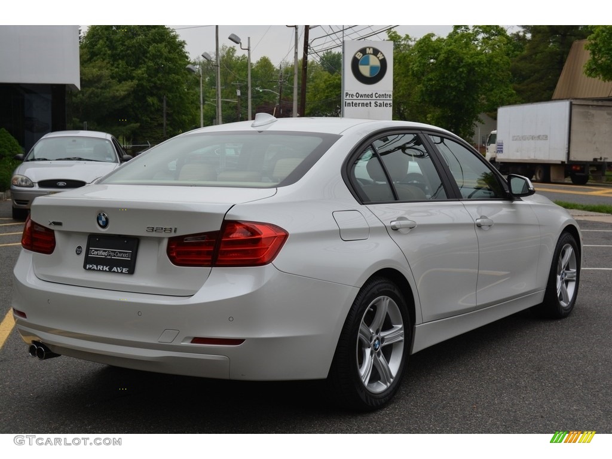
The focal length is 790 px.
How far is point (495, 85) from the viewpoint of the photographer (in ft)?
193

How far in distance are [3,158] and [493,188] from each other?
19.1m

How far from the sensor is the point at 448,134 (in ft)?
17.7

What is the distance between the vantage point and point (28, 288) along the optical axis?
4020 mm

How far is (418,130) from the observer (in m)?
5.10

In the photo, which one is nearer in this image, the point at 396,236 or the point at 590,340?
the point at 396,236

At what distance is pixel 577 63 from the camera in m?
54.4

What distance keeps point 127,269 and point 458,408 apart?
6.22 feet

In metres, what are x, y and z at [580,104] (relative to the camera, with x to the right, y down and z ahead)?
(11.37, -5.17, 32.84)

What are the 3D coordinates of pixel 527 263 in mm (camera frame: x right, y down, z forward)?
(1631, 253, 5832)

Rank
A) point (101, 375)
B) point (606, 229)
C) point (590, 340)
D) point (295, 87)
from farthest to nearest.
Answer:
point (295, 87), point (606, 229), point (590, 340), point (101, 375)

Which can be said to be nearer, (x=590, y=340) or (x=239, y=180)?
(x=239, y=180)

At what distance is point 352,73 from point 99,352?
1687cm

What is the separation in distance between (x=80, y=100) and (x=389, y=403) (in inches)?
2365

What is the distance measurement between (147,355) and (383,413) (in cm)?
131

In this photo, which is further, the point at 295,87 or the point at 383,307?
the point at 295,87

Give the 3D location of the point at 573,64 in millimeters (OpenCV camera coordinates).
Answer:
(18549, -11461, 54906)

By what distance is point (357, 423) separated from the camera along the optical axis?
3967mm

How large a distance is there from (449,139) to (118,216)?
2572 mm

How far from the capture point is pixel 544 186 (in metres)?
31.3

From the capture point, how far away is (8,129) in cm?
3033

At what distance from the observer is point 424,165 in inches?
197

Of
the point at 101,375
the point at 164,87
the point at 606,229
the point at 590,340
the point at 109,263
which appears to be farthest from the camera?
the point at 164,87
